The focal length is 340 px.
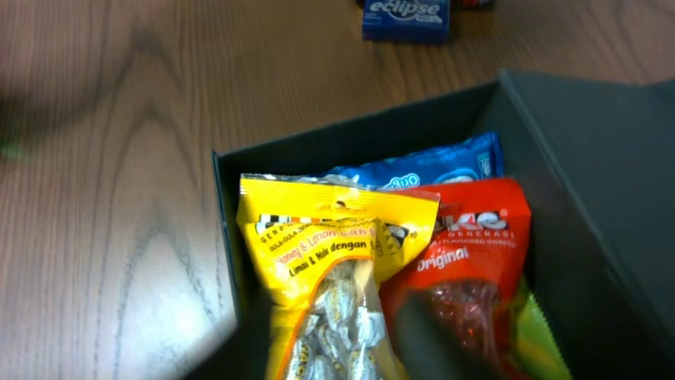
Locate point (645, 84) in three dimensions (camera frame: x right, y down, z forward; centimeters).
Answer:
(26.5, -8.8, 28.8)

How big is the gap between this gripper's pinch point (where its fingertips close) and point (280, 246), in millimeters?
88

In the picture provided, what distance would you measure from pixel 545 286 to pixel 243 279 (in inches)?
7.01

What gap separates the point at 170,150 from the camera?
294mm

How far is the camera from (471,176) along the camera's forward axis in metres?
0.214

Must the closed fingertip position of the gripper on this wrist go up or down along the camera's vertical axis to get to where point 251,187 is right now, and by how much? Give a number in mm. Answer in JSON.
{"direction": "up", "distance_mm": 35}

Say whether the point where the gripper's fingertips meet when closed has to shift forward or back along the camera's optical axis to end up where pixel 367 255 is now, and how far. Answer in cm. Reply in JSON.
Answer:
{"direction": "forward", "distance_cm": 7.0}

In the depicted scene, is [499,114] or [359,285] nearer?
[359,285]

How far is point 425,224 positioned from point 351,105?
14.9 centimetres

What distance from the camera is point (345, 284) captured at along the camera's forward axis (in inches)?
6.36

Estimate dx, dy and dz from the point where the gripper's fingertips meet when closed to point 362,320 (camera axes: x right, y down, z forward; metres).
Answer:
(0.013, 0.024, 0.058)

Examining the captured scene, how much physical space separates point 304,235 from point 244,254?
39 mm

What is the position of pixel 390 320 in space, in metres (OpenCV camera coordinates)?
(0.029, 0.068, 0.175)

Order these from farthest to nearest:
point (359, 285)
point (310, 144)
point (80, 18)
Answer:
point (80, 18) > point (310, 144) > point (359, 285)

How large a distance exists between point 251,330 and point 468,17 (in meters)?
0.352

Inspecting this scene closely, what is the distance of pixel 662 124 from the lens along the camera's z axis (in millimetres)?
265

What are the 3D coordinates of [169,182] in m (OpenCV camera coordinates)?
(-0.137, -0.005, 0.283)

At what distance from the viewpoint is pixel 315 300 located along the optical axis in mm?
162

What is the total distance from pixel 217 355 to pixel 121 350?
23.0 cm

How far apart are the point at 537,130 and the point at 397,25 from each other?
168 mm

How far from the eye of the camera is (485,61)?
30.7cm

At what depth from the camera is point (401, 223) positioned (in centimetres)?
18.8

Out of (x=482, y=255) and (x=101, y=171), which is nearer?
(x=482, y=255)

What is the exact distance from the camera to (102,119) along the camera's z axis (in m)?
0.312

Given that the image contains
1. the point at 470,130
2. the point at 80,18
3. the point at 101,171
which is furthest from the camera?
the point at 80,18

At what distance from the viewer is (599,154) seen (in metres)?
0.199

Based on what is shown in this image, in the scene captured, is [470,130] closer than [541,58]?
Yes
